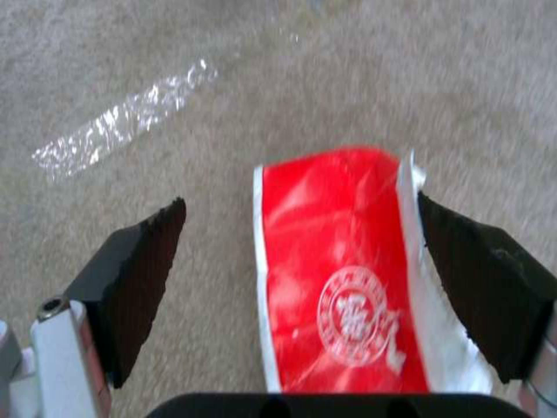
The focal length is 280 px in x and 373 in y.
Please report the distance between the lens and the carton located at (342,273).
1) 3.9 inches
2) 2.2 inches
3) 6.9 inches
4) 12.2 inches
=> 3) 6.9 inches
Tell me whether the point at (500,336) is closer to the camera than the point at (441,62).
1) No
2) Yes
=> 2) Yes
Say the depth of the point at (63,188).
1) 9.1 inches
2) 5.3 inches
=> 1) 9.1 inches
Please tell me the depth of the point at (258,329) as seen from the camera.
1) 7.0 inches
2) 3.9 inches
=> 1) 7.0 inches
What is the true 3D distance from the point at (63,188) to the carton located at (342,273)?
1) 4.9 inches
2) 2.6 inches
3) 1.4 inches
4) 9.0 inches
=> 4) 9.0 inches
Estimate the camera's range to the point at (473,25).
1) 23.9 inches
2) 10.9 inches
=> 2) 10.9 inches
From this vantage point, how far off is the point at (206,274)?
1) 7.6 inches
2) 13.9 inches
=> 1) 7.6 inches
